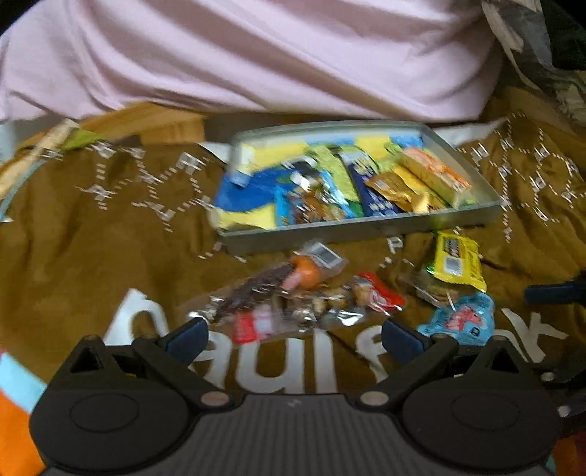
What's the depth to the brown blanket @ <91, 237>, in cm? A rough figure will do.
approx. 22cm
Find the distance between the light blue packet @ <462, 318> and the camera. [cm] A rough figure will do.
approx. 20cm
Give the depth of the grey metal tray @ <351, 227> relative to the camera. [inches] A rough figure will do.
approx. 11in
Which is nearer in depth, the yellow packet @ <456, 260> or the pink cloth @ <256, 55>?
the yellow packet
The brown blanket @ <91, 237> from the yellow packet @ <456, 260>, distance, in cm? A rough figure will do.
approx. 36cm
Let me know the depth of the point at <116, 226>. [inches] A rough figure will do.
approx. 9in
